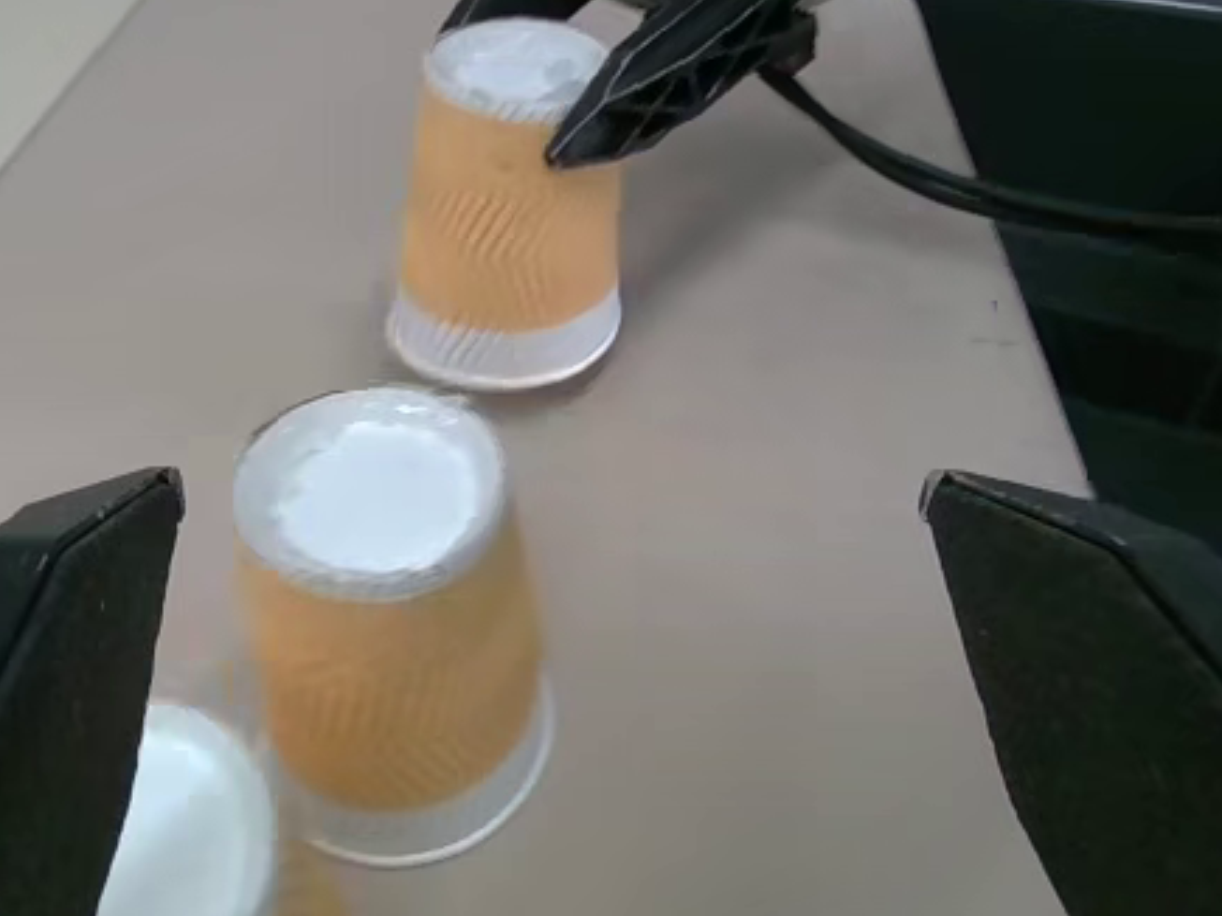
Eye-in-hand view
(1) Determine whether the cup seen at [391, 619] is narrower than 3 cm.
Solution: No
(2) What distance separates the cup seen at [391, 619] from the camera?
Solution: About 19.8 cm from the camera.
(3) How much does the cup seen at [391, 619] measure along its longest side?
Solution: I make the cup seen at [391, 619] about 10.4 cm.
